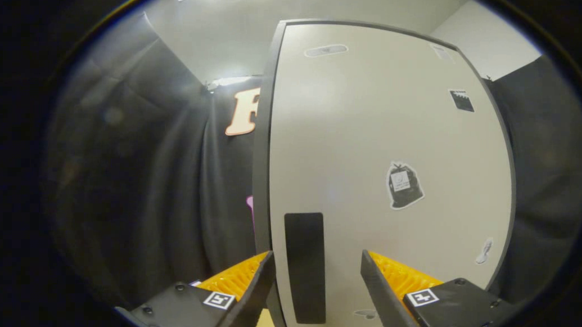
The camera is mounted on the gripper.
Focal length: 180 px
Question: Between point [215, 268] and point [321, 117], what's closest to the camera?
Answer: Point [321, 117]

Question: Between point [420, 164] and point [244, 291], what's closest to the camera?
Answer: Point [244, 291]

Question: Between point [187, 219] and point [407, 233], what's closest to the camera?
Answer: Point [407, 233]

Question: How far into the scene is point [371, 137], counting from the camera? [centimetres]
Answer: ~18.3 centimetres

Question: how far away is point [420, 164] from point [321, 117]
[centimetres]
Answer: ~12.6 centimetres

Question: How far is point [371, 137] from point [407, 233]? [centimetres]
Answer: ~12.4 centimetres

